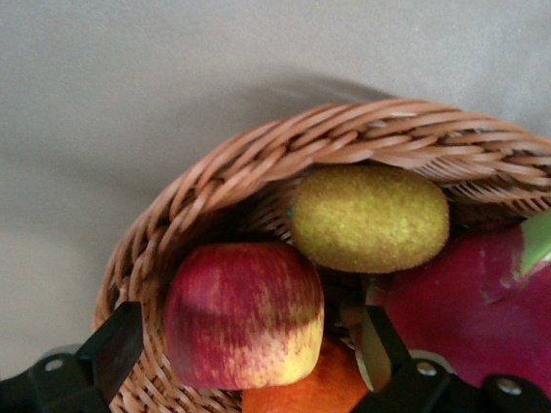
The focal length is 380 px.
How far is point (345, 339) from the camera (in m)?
0.20
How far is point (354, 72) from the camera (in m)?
0.18
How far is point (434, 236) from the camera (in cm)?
14.5
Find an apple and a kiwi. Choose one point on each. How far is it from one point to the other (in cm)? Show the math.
Apple: at (246, 314), depth ≈ 14.1 cm
Kiwi: at (369, 217), depth ≈ 14.0 cm
Difference across the image ≈ 5.9 cm
Depth difference = 14.1 − 14.0 = 0.1 cm
Distance = √(difference across the image² + depth difference²) = √(5.9² + 0.1²) = 5.9 cm
